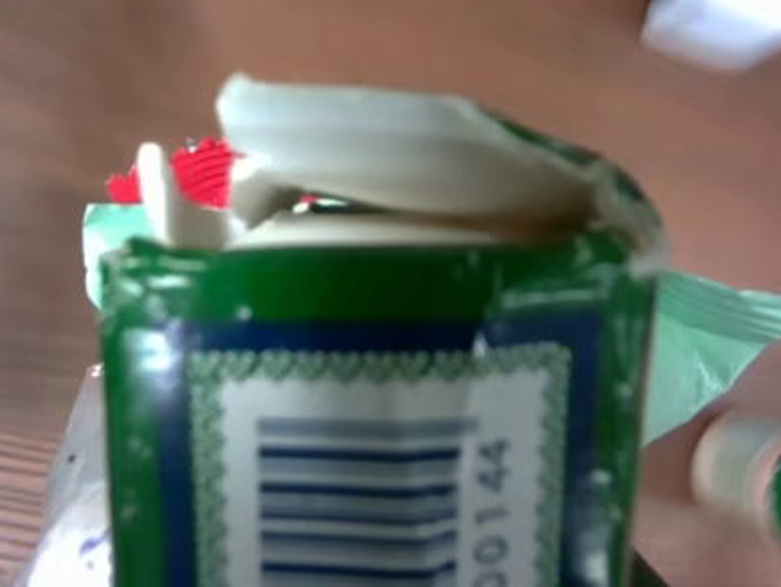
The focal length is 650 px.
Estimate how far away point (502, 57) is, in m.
0.403
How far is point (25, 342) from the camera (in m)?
0.324
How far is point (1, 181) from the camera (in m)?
0.327
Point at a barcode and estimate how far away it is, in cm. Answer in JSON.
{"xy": [358, 477], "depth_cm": 5.5}
